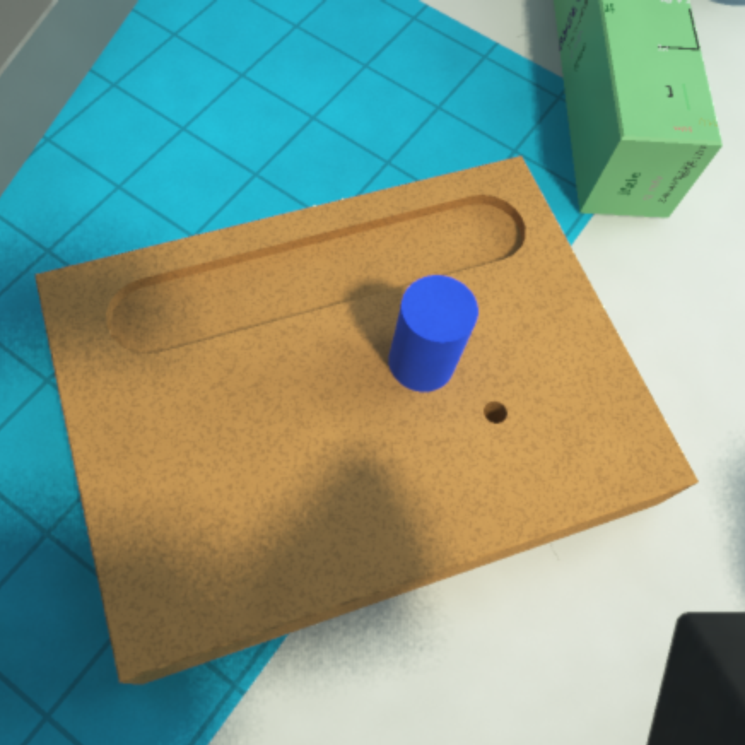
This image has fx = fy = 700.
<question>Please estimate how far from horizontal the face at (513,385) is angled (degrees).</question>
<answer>0</answer>
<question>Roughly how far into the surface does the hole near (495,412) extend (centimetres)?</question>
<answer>0.8</answer>
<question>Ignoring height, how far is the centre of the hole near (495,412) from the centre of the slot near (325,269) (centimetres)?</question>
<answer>6.0</answer>
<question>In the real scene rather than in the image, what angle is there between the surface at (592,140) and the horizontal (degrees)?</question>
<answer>90</answer>
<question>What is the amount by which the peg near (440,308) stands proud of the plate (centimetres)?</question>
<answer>2.7</answer>
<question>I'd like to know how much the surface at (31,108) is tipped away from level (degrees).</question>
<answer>90</answer>
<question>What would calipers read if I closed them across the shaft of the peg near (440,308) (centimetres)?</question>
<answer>1.7</answer>
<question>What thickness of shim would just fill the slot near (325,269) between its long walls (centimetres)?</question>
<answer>2.3</answer>
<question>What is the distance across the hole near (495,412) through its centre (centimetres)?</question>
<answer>0.6</answer>
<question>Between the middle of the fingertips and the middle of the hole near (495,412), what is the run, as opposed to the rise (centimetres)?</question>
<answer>8.4</answer>
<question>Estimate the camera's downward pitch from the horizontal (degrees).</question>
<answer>64</answer>
